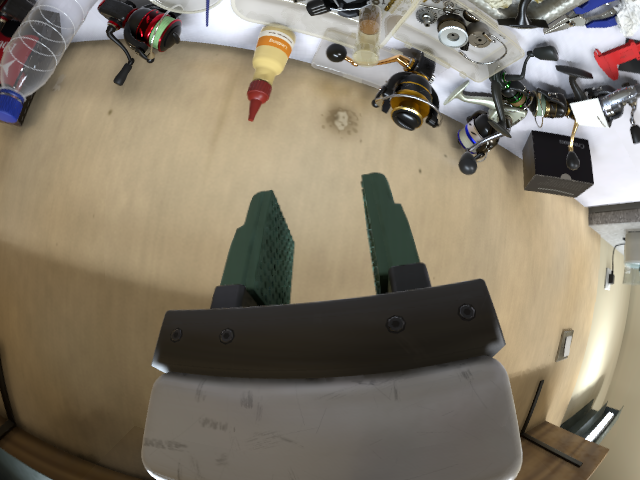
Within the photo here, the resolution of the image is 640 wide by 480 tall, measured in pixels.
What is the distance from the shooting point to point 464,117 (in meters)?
0.387

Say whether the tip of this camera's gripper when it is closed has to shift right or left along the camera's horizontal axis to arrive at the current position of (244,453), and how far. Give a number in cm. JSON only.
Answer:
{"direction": "left", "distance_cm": 1.8}

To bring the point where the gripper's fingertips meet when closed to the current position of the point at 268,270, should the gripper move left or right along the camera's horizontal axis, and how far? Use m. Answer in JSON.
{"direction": "left", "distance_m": 0.021}

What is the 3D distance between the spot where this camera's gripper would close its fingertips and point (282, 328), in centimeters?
7.5

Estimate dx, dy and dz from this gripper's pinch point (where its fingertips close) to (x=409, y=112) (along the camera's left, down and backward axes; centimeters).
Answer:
(-8.8, -11.5, -11.6)

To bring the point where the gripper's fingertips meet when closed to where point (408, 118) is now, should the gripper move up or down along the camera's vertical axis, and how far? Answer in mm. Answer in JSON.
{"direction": "up", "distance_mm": 110}

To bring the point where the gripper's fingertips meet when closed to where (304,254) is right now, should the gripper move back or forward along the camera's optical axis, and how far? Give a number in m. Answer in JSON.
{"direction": "forward", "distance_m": 0.200}

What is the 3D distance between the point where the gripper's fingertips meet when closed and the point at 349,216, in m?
0.220

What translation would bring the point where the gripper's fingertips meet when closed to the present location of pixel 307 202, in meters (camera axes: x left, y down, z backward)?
(0.017, -0.033, -0.202)

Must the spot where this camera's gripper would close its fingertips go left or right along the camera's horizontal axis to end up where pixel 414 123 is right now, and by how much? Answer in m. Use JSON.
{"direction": "right", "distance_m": 0.095}

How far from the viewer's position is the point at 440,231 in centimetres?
38.6

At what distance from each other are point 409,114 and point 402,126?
16 mm

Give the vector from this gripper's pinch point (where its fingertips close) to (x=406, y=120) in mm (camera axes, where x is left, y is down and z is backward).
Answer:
(-86, -109, -123)

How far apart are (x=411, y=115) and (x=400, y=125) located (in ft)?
0.068

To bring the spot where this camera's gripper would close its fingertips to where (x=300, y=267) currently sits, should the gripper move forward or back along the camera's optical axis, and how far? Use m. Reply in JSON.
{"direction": "forward", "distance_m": 0.198}

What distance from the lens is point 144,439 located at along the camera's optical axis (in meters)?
0.048

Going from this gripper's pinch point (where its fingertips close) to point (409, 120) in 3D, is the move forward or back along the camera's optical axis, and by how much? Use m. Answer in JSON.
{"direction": "forward", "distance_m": 0.121}

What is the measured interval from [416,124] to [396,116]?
2.2 centimetres

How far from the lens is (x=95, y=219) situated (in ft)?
0.856

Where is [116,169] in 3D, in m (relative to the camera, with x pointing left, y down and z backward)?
(0.253, -0.088, -0.269)
